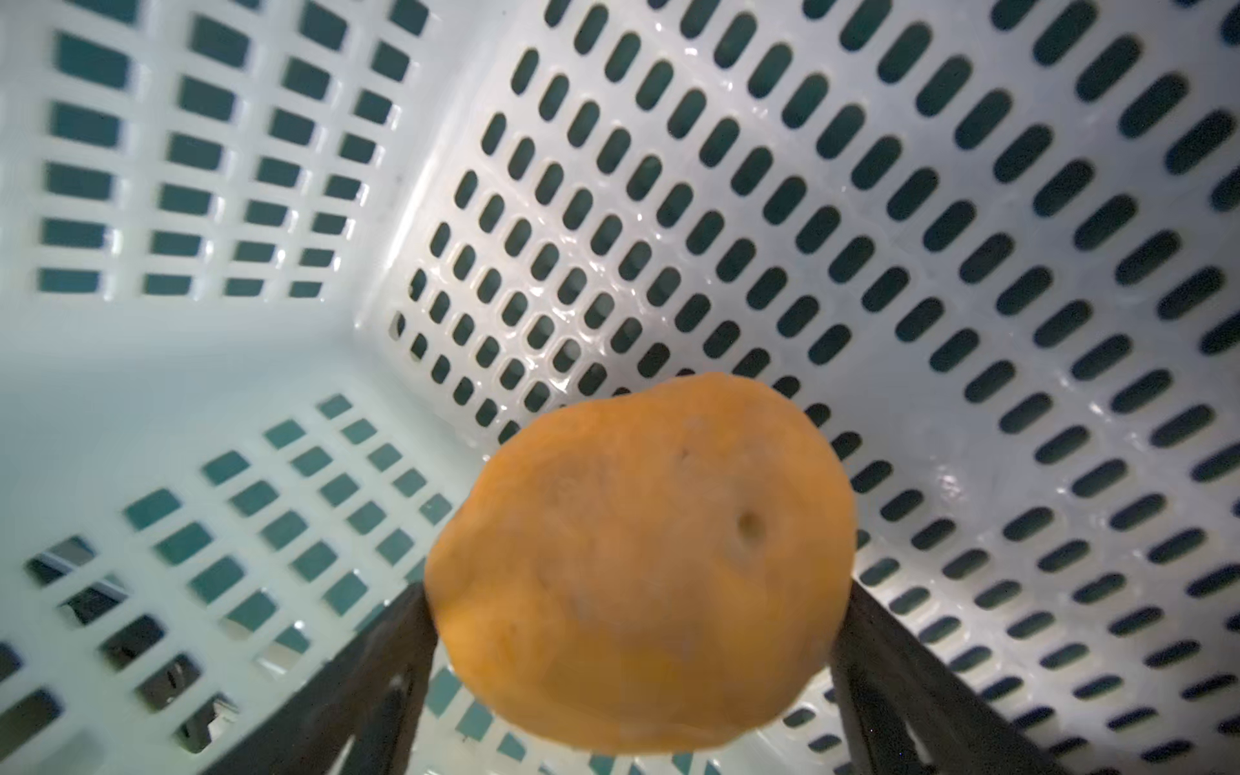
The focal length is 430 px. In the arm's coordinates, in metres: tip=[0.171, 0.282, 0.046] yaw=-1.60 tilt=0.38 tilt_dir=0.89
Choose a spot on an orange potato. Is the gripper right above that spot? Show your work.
Orange potato: pixel (638, 564)
Where the gripper would land: (621, 616)
Offset right in the picture ~ 0.007 m
Offset up in the picture ~ 0.024 m
Picture right, in the arm's axes = (cos(yaw), sin(yaw)) = (cos(-1.60), sin(-1.60)) = (-0.029, -1.000)
Picture up, in the arm's axes = (-sin(yaw), cos(yaw)) = (1.000, -0.029)
Move = offset right * picture right + offset up * picture up = 0.007 * (-0.029, -1.000) + 0.024 * (1.000, -0.029) = (0.024, -0.008) m
Target = tip + move = (0.171, 0.282) + (0.024, -0.008) = (0.195, 0.274) m
Length of the move = sqrt(0.024**2 + (-0.008)**2) = 0.025 m
Lined up (within 0.02 m)? 0.025 >= 0.02, so no
